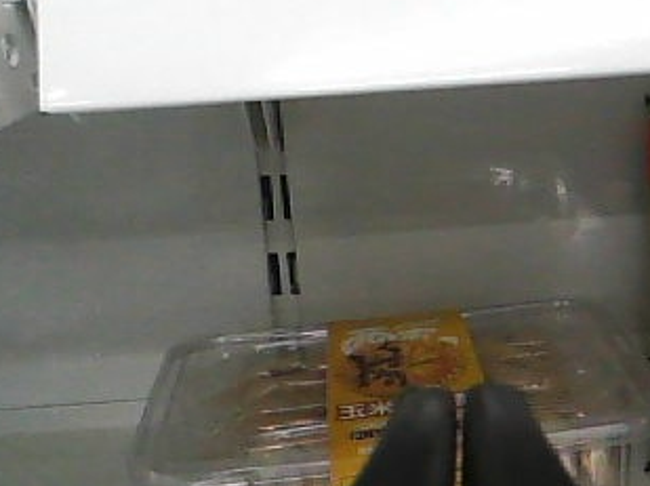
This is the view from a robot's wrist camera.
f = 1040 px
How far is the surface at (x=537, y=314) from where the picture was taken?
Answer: 57.1 cm
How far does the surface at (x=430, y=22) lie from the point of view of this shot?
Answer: 21.8 cm
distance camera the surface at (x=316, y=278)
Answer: 65.5 cm
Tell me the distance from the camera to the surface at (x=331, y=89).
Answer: 22.2 cm
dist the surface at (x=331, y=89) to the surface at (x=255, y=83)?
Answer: 1.6 cm
